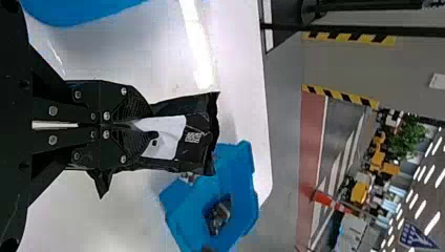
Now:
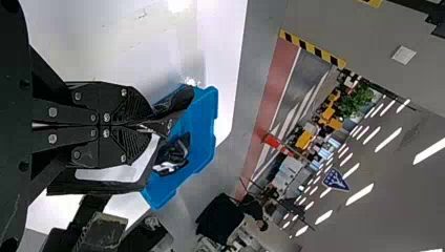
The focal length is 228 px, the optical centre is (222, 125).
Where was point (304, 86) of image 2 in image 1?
[342, 134]
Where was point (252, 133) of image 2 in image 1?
[297, 192]
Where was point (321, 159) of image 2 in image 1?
[388, 212]
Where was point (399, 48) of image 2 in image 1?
[433, 76]
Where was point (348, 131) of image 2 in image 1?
[411, 175]
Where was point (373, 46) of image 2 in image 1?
[403, 80]
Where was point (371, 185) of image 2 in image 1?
out of view
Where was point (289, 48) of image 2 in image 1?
[315, 100]
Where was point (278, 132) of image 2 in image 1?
[327, 187]
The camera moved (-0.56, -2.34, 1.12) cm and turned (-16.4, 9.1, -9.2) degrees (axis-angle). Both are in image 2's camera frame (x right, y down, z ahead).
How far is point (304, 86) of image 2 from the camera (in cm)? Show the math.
Same point in image 1: (342, 134)
Lens distortion: small
With the camera's turn undone = (342, 134) rotated by (16.4, -9.1, 9.2) degrees = (303, 85)
Parallax in x = 303 - 304 = -1 px, too small to triangulate
Depth ≈ 516.6 cm
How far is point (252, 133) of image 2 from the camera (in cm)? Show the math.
Same point in image 1: (297, 192)
Lens distortion: small
With the camera's turn undone = (297, 192) rotated by (16.4, -9.1, 9.2) degrees = (250, 131)
Parallax in x = 250 - 252 = -2 px, too small to triangulate
Depth ≈ 406.9 cm
